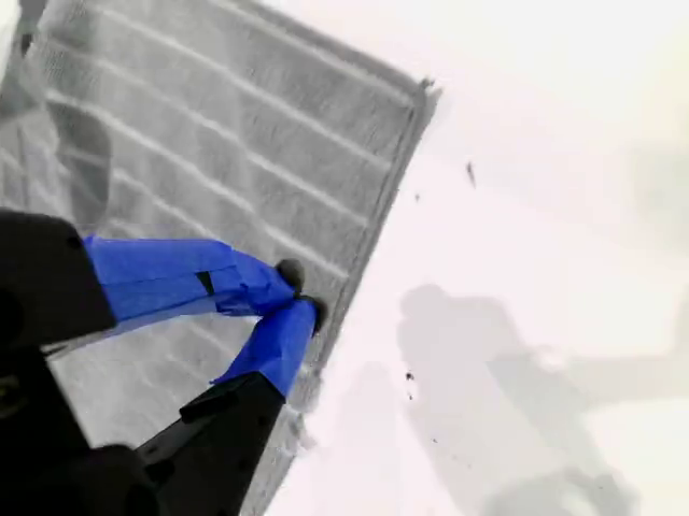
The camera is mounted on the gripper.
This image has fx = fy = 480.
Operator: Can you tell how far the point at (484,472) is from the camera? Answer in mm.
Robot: approximately 194 mm
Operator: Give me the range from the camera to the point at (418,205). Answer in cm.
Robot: approximately 19.7 cm
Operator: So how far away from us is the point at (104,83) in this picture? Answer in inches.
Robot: approximately 11.4 in
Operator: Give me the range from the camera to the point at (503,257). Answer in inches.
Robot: approximately 7.1 in
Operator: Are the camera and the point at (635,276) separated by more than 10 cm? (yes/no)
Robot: yes
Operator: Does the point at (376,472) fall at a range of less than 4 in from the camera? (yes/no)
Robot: no
